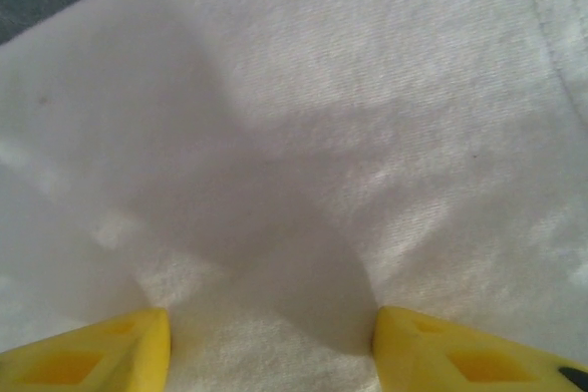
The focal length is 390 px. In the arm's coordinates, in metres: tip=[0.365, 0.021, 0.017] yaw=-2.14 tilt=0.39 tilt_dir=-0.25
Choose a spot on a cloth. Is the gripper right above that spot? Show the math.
Cloth: pixel (285, 140)
Where the gripper would land: (273, 321)
Error right in the picture ~ 0.002 m
Error up in the picture ~ 0.044 m
Picture right, in the arm's axes = (cos(yaw), sin(yaw)) = (cos(-2.14), sin(-2.14)) = (-0.539, -0.842)
Picture up, in the arm's axes = (-sin(yaw), cos(yaw)) = (0.842, -0.539)
Move = error right * picture right + error up * picture up = 0.002 * (-0.539, -0.842) + 0.044 * (0.842, -0.539) = (0.036, -0.025) m
Target = tip + move = (0.365, 0.021) + (0.036, -0.025) = (0.401, -0.004) m
Length of the move = sqrt(0.036**2 + (-0.025)**2) = 0.044 m
Lined up (within 0.02 m)? 0.044 >= 0.02, so no
